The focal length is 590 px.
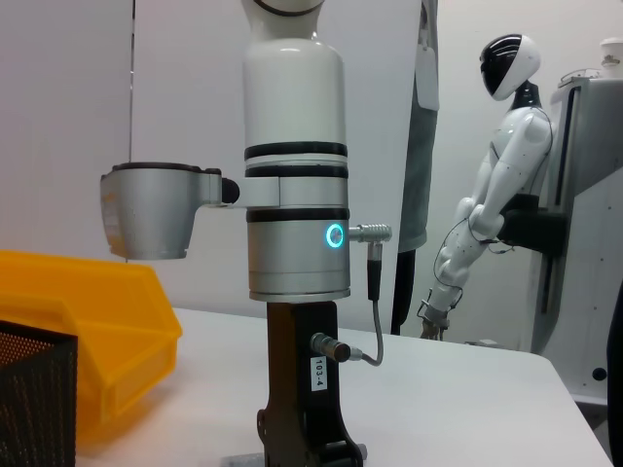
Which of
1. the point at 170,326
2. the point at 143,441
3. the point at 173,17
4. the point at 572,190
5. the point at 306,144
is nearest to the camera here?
the point at 306,144

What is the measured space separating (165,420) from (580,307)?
66.46 inches

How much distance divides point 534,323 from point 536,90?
0.765 m

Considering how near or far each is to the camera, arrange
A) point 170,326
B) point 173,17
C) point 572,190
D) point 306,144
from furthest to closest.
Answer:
1. point 572,190
2. point 173,17
3. point 170,326
4. point 306,144

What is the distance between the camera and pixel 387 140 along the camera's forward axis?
82.5 cm

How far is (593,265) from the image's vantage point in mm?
1865

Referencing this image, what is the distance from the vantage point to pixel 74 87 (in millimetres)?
847

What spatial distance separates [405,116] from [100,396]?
555 millimetres

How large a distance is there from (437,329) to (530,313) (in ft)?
1.022

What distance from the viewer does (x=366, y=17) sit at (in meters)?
0.805

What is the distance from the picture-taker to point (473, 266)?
93.79 inches

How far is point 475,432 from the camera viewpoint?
534 mm

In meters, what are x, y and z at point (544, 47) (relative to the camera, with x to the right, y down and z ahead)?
(0.927, -0.732, 2.322)

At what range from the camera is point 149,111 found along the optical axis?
0.857m

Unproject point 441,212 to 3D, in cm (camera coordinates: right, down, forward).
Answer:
(56.5, -9.6, 246.5)

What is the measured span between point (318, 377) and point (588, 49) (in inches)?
93.73

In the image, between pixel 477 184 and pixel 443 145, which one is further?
pixel 443 145

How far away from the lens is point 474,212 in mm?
1871

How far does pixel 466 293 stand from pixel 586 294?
57.2 cm

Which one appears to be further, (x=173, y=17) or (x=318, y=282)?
(x=173, y=17)

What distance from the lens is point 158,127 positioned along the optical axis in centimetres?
85.8

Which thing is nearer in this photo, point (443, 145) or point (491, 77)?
point (491, 77)

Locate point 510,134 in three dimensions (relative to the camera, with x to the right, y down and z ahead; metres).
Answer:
(0.641, -0.316, 1.867)
